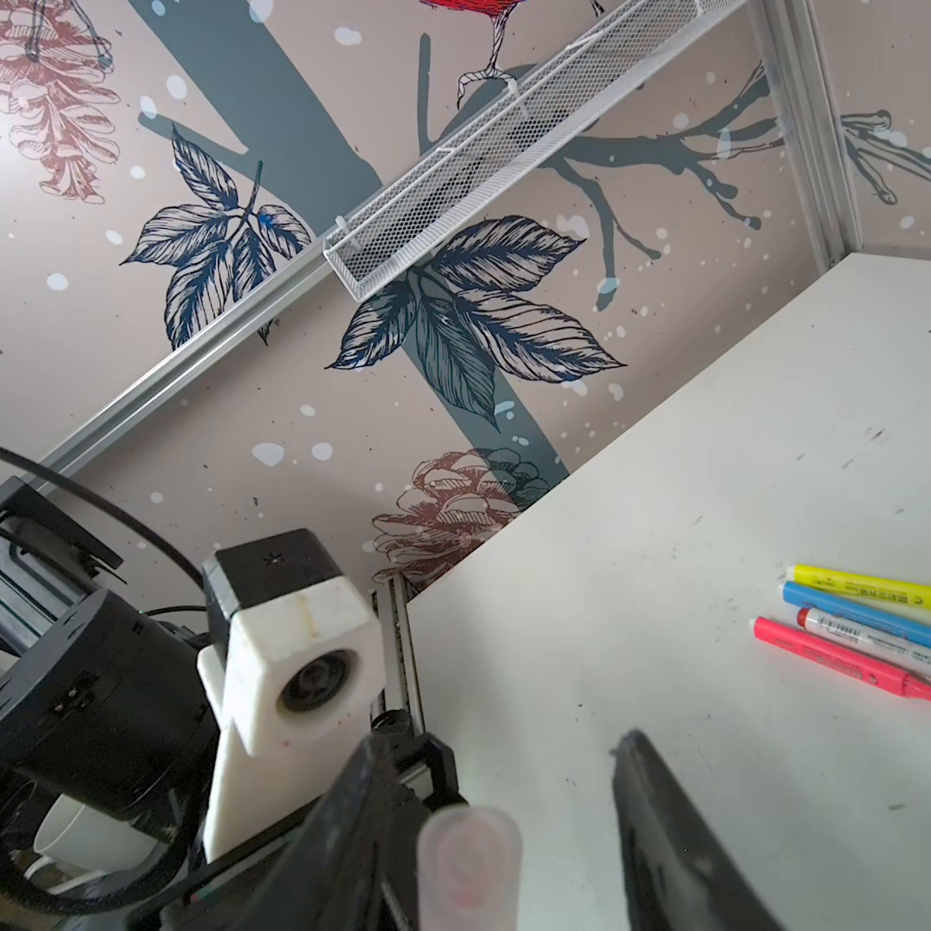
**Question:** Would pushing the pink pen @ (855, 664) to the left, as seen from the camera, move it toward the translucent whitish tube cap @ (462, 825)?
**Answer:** yes

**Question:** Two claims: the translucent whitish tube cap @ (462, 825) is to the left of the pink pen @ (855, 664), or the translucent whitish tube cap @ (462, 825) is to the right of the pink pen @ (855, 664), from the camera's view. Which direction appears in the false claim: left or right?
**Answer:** right

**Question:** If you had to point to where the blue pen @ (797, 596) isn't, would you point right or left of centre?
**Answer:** left

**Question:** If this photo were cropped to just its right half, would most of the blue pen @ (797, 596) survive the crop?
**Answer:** yes

